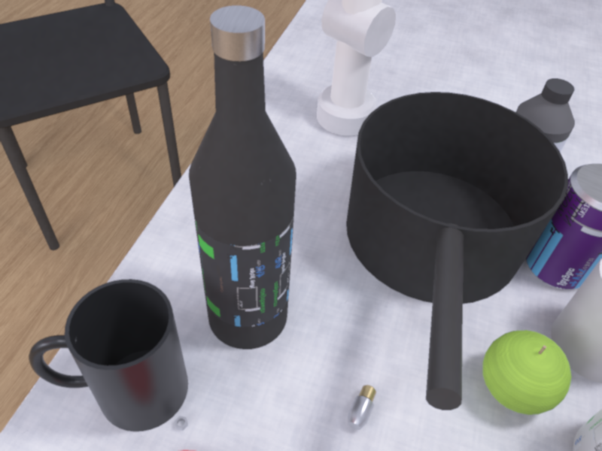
The additional distance from the camera to the pot at 460,186, beyond the bottle at 243,192, is 299mm.
The distance of the point at 512,347 from the bottle at 243,192 is about 261mm.
The mug at 118,339 lies at a distance from the can at 572,233 of about 419mm.
